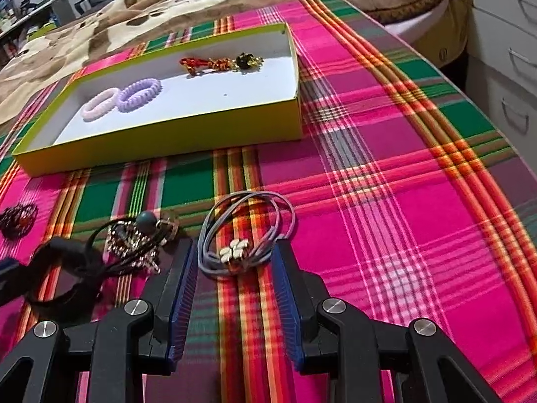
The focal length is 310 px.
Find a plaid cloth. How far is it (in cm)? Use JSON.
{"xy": [422, 214], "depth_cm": 14.1}
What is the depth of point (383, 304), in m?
0.117
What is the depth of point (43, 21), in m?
1.943
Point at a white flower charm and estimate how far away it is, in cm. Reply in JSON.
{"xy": [235, 251], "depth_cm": 14.2}
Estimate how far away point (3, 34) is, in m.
1.787
